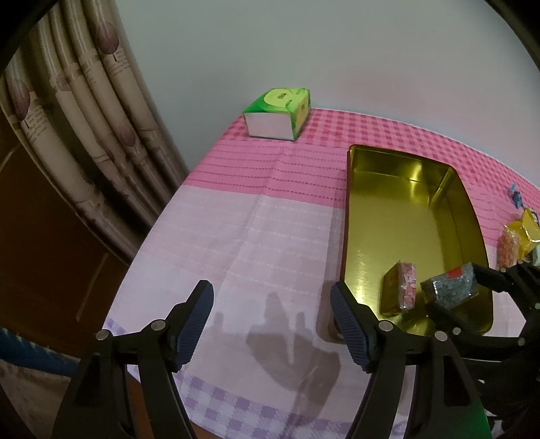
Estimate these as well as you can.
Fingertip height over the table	80 millimeters
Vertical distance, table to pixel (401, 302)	30 millimeters
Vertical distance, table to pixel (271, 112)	56 millimeters
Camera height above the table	206 millimeters
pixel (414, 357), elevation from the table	124 millimeters
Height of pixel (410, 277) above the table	31 millimeters
